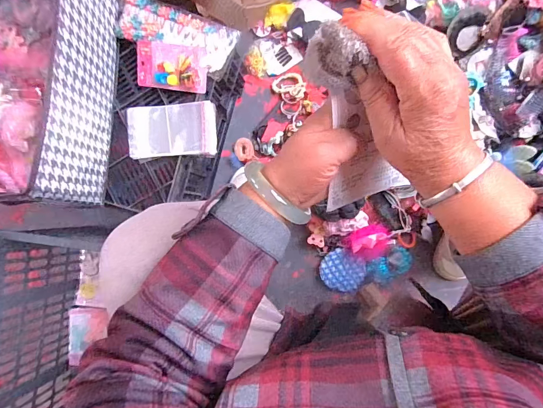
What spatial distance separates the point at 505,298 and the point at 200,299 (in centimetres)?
23.4

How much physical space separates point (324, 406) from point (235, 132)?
0.691 meters

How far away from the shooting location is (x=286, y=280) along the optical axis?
80.6cm

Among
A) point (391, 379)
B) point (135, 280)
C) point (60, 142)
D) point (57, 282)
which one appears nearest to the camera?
point (391, 379)

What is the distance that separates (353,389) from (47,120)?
1.677ft

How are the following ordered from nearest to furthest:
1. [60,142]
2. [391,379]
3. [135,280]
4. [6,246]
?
1. [391,379]
2. [135,280]
3. [60,142]
4. [6,246]

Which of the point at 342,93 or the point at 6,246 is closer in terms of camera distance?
the point at 342,93

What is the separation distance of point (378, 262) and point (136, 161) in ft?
1.761

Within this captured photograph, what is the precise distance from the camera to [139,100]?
0.687 meters

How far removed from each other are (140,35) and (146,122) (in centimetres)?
15.7

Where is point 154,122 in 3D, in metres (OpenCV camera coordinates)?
(-0.220, -0.153, 0.653)

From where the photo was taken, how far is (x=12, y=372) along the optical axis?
27.12 inches

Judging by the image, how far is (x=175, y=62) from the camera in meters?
0.634

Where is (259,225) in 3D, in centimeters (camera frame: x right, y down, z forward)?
(-1.0, 1.8, 28.4)

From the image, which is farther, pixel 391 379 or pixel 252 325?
pixel 252 325

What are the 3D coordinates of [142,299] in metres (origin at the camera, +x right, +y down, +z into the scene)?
(-0.106, 0.078, 0.283)

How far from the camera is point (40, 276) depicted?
2.411 feet

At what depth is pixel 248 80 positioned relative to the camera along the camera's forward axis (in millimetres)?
815

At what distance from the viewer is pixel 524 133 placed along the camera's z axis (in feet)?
2.322

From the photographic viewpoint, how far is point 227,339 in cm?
29.6

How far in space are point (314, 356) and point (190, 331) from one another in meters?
0.100

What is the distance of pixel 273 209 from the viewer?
29.2 cm

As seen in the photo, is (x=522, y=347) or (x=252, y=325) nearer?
(x=522, y=347)
